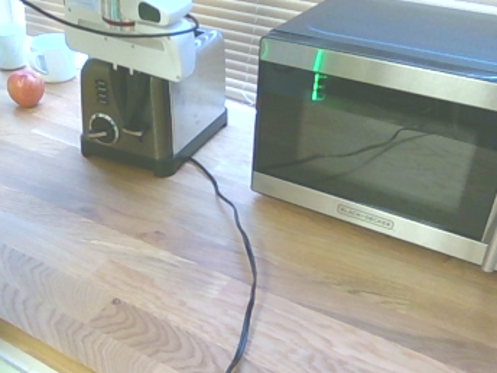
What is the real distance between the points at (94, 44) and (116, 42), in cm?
3.9
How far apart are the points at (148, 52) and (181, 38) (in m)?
0.058
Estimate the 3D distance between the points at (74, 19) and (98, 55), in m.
0.058
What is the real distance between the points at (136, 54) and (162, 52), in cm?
4.3
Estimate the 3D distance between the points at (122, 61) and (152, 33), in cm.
7.3
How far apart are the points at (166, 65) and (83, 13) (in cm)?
13.9
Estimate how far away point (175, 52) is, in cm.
72.1
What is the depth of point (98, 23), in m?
0.771
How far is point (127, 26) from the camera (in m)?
0.736
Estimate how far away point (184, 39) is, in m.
0.719
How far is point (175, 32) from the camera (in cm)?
70.8
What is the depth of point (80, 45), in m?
0.804
